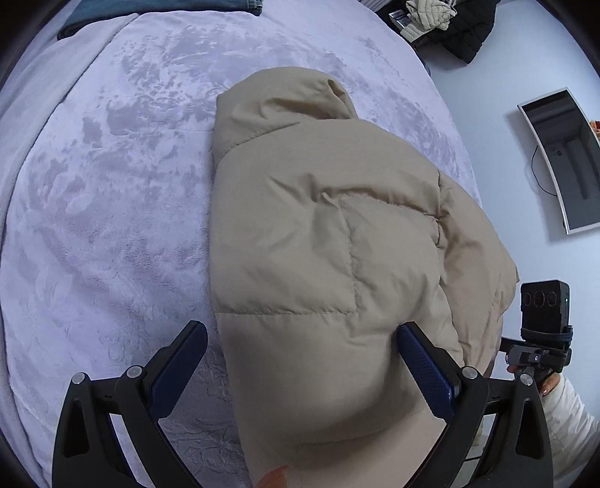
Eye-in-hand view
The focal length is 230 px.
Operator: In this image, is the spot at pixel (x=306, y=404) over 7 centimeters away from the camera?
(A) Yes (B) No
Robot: A
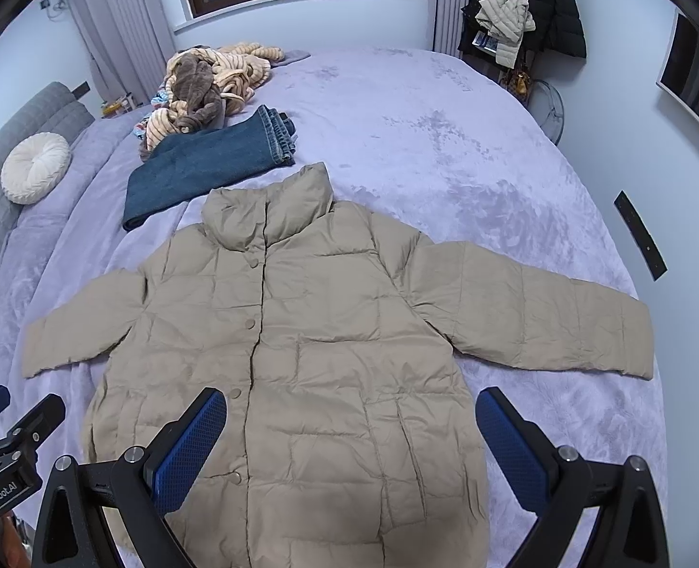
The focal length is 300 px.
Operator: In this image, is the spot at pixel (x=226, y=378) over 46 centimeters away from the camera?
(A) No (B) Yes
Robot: A
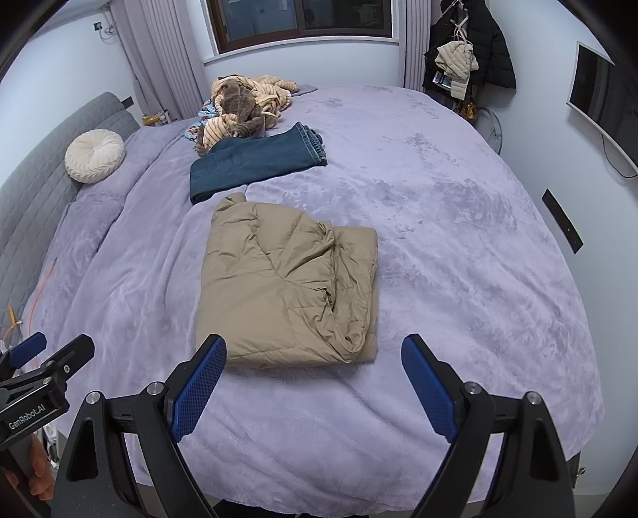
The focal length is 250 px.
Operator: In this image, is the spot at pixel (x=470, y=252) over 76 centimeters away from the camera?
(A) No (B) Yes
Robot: A
